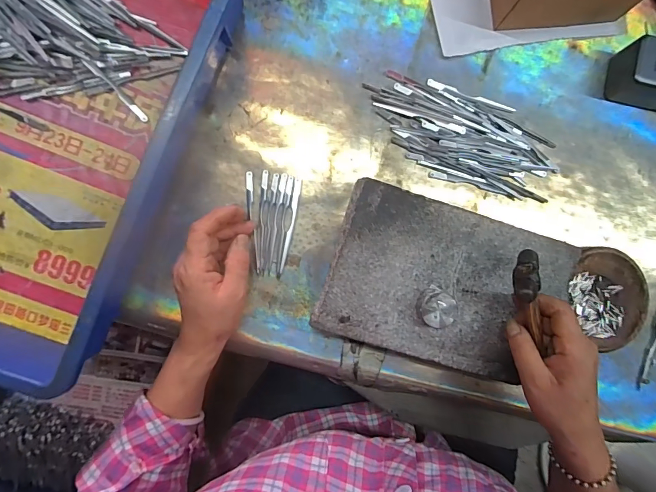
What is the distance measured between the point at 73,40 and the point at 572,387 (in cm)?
55.8

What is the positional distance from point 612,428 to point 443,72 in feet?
1.510

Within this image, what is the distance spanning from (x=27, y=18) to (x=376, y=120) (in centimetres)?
34.6

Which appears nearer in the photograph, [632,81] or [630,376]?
[632,81]

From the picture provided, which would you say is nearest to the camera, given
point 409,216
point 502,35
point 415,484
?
point 415,484

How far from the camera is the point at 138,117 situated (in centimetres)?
42.7

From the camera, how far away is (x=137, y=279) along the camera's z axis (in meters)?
0.438

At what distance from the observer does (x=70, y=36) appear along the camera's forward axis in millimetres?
410

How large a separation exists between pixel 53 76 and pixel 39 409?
0.546m

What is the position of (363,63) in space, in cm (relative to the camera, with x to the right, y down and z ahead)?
(4.1, -20.0, 43.2)

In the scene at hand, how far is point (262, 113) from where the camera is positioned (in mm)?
435

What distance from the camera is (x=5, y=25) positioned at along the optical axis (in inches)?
16.13

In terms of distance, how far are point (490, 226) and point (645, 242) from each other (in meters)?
0.227

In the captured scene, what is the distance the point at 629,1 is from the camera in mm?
391

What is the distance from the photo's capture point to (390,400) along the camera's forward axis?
1.506ft

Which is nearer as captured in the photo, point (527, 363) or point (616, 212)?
point (527, 363)

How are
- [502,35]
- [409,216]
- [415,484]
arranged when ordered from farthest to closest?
[502,35]
[409,216]
[415,484]

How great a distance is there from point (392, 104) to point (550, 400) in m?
0.328

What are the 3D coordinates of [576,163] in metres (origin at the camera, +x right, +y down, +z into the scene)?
(0.286, -0.096, 0.429)

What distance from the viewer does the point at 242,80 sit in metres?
0.436

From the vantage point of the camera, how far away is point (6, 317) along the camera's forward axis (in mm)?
432

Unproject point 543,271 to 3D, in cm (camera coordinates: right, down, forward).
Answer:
(21.9, 2.6, 38.0)

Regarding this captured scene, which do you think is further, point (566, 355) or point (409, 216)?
point (409, 216)
